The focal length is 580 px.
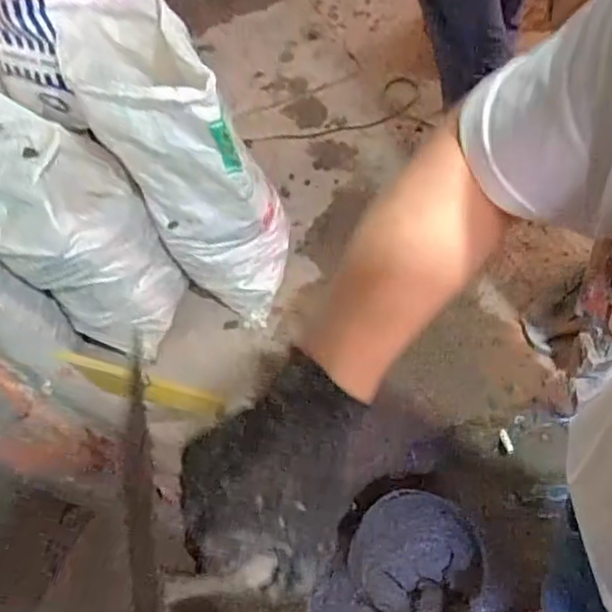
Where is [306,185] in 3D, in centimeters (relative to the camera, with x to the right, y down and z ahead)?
(2.5, -35.7, 189.1)

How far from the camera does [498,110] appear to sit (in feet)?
1.088

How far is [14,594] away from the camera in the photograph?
0.585m

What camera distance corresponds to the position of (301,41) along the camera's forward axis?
7.477ft

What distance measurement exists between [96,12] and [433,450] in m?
1.120

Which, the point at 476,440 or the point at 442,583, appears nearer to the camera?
the point at 442,583

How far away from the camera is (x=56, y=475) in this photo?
2.399ft

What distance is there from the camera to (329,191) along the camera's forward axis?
73.48 inches

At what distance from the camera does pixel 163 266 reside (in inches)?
59.83

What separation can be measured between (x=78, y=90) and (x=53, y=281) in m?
0.412

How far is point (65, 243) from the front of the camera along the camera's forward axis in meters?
1.308

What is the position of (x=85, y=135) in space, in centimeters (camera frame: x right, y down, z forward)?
(-45.1, -35.5, 146.6)

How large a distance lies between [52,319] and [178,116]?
0.599 m

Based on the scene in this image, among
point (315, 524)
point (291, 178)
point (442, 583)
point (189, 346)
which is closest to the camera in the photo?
point (315, 524)

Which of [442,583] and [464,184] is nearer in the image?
[464,184]

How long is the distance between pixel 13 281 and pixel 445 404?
38.03 inches

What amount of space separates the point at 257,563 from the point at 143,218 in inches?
47.63

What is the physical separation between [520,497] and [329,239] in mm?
870

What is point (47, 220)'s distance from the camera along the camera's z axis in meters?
1.285

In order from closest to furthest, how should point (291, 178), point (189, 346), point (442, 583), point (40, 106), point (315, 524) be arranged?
point (315, 524) → point (442, 583) → point (40, 106) → point (189, 346) → point (291, 178)

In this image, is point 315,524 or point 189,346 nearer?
point 315,524

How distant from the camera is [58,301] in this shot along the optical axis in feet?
4.894

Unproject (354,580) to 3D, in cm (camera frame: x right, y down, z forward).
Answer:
(10.5, 58.7, 118.1)
